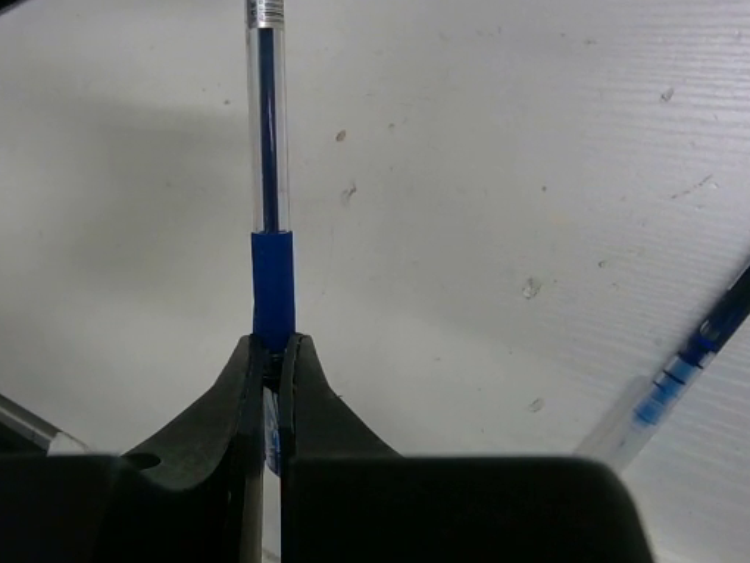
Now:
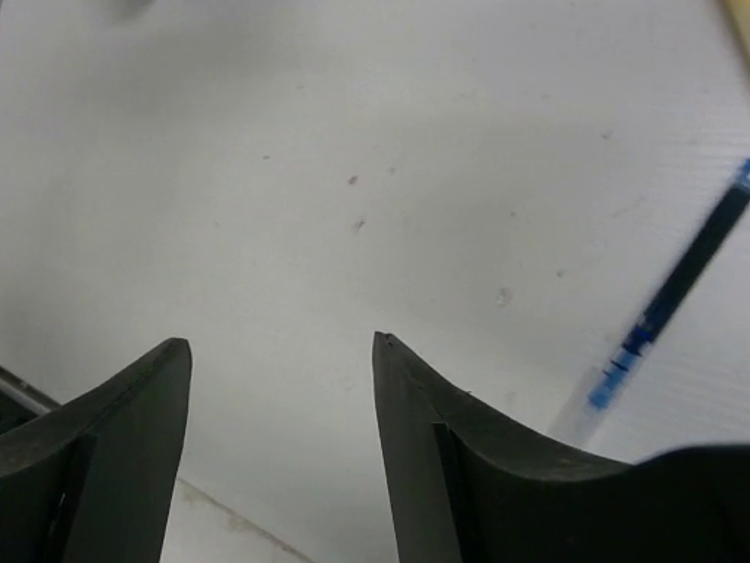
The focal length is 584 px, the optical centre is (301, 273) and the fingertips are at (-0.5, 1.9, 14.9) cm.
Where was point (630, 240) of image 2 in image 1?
[691, 228]
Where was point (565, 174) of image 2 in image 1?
[611, 142]
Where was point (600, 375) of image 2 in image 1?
[650, 386]
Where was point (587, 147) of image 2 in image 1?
[639, 111]
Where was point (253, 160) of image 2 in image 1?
[211, 106]
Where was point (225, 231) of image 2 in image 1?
[180, 193]
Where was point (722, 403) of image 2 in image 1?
out of view
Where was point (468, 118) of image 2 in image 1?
[488, 63]
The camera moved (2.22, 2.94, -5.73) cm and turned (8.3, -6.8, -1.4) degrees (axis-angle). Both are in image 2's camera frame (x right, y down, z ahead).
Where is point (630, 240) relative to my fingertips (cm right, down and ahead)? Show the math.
In image 1: (691, 228)
Lens distortion: small
With the camera's turn undone = (691, 228) rotated by (-8.3, 6.8, 1.4) degrees = (801, 324)
Shift in x = 801 − 630 = 171 px
Pixels from centre = 801 − 301 = 500 px
Depth = (focal length × move right − pixels from centre × move ahead) ÷ shift = (584 × 2.22 − 500 × (-5.73)) ÷ 171 = (1296.48 − (-2865)) ÷ 171 = 4161.48 ÷ 171 = 24.3 cm
Right of the camera = (x − centre x) × depth ÷ focal length = (630 − 301) × 24.3 ÷ 584 = 13.7 cm
Down from the camera = (y − centre y) × depth ÷ focal length = (240 − 273) × 24.3 ÷ 584 = -1.4 cm
Offset = (right, down, depth) − fingertips = (13.7, -1.4, 24.3) − (-0.5, 1.9, 14.9) = (14.2, -3.3, 9.4) cm
Is that point where the fingertips would close? no
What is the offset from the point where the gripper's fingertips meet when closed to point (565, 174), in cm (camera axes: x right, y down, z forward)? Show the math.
In image 1: (611, 142)
Lens distortion: small
With the camera's turn undone = (611, 142) rotated by (-8.3, 6.8, 1.4) degrees = (701, 231)
Shift in x = 701 − 565 = 136 px
Pixels from centre = 701 − 301 = 400 px
Depth = (focal length × move right − pixels from centre × move ahead) ÷ shift = (584 × 2.22 − 400 × (-5.73)) ÷ 136 = (1296.48 − (-2292)) ÷ 136 = 3588.48 ÷ 136 = 26.4 cm
Right of the camera ≈ 12.1 cm
Down from the camera ≈ -4.5 cm
Offset = (right, down, depth) − fingertips = (12.1, -4.5, 26.4) − (-0.5, 1.9, 14.9) = (12.6, -6.4, 11.5) cm
Is that point where the fingertips would close? no
